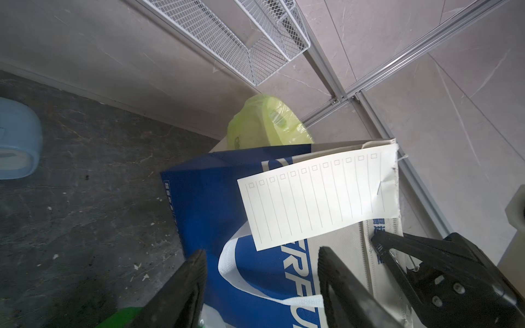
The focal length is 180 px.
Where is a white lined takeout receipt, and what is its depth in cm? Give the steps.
Location: (303, 199)
Edge pixels: (246, 214), (398, 177)
Size in pixels = √((398 − 246)² + (214 − 177)²) = 156 px
Actual size ≈ 13.9 cm
Distance from the camera = focal length × actual size / size in pixels = 180 × 13.9 / 156 = 16.0 cm
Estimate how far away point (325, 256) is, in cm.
9.0
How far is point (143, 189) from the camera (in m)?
0.402
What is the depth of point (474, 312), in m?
0.144
